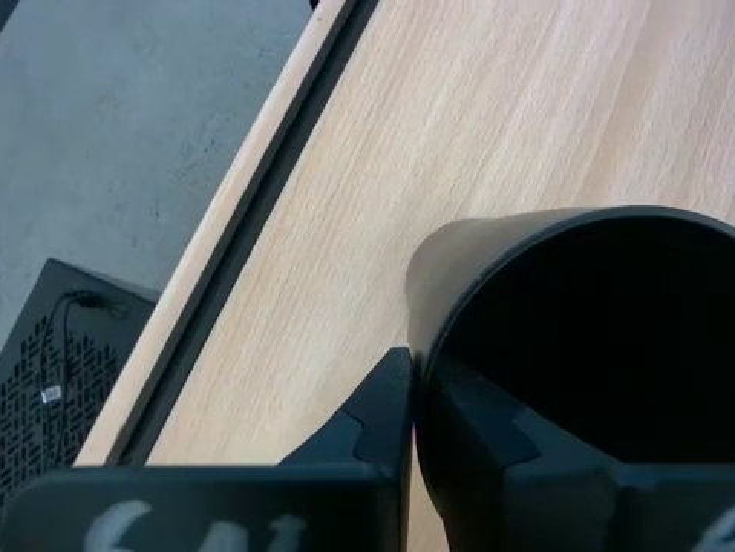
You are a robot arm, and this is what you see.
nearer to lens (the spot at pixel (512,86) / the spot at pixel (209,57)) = spot at pixel (512,86)
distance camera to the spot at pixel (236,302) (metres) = 0.25
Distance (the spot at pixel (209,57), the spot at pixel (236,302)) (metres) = 1.17
